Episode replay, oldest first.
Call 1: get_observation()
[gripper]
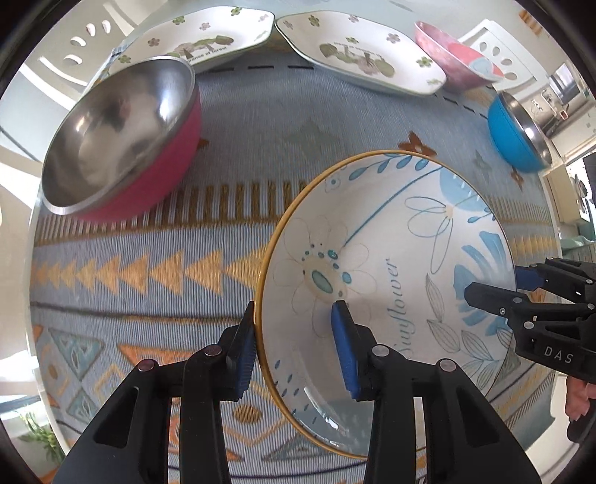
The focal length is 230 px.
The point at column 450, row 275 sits 16.1 cm from the camera.
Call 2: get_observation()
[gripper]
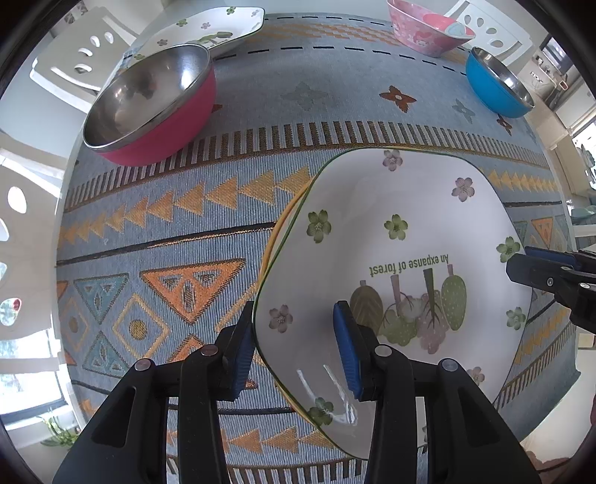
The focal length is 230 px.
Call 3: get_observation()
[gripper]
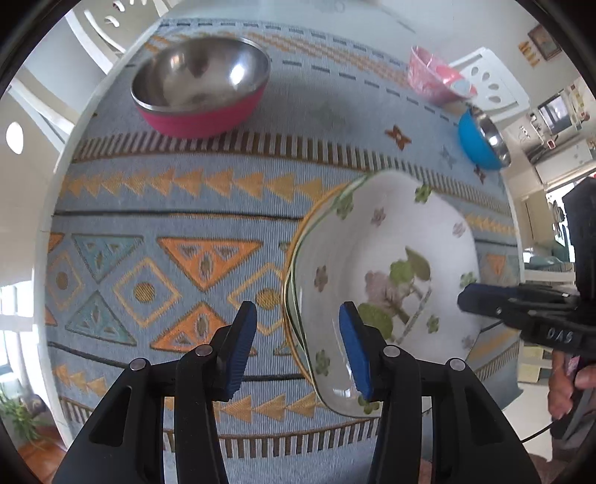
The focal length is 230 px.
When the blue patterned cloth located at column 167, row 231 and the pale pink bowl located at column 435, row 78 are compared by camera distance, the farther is the pale pink bowl.
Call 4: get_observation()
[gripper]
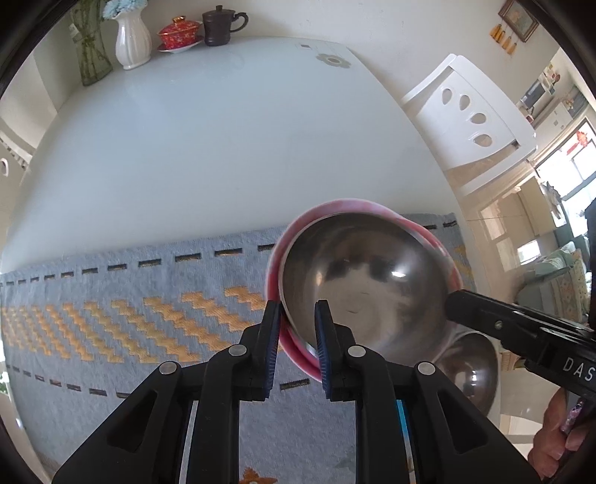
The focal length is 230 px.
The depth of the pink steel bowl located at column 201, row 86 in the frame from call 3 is 17.1 cm.
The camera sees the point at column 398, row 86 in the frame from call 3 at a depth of 28.0 cm.
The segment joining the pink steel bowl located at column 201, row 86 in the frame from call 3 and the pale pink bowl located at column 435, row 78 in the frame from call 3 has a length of 32.9 cm.
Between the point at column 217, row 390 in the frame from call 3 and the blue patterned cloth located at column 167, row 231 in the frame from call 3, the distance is 13.9 cm.
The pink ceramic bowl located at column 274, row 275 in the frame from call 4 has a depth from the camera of 13.0 cm.
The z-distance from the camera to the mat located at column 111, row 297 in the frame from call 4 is 15.7 cm.
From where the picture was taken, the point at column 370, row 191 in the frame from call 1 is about 15.1 cm away.
